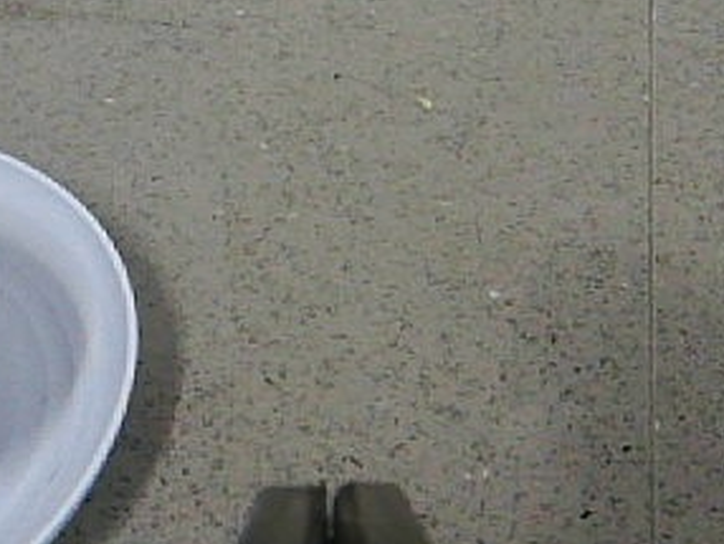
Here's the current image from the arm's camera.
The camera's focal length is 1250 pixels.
Can you estimate how far the surface at <89, 499> is from the surface at <598, 413>? A rough figure will do. 161 millimetres
Please tell me the depth of the surface at <454, 292> as seen from the camera. A rough figure will do. 441 millimetres
The surface at <654, 142> farther than the surface at <598, 413> by? A rough figure will do. 100 millimetres
How far is the surface at <224, 6> from me, looking through this camera? A rough figure will do. 565 millimetres
Estimate the real-world distance between the surface at <454, 292> and the surface at <49, 454>. A rough figure will do. 150 millimetres
Camera distance of the surface at <89, 499>? A rough figure will do. 373 millimetres
What's the depth of the surface at <406, 471> in this frame? A rough figure will do. 386 millimetres
